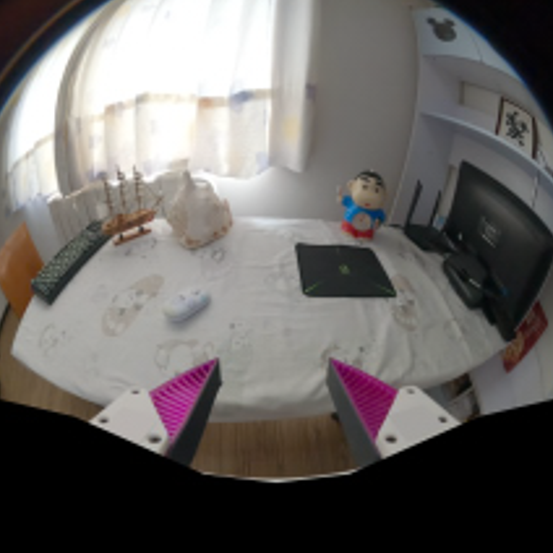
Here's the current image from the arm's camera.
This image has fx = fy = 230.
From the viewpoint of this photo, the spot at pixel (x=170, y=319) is 15.6 in away.
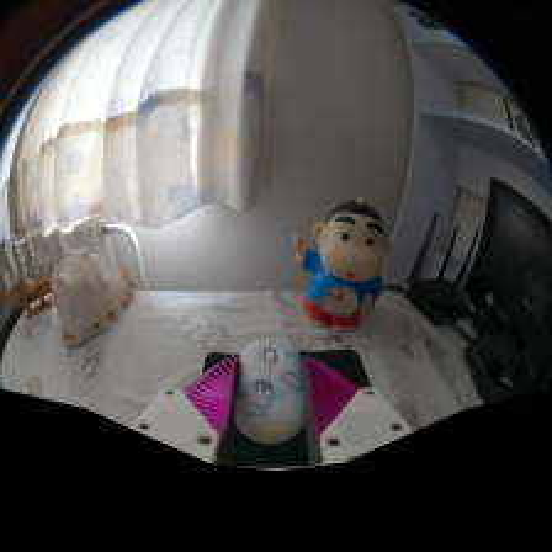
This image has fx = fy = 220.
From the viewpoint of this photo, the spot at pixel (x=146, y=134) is 12.5 in away.
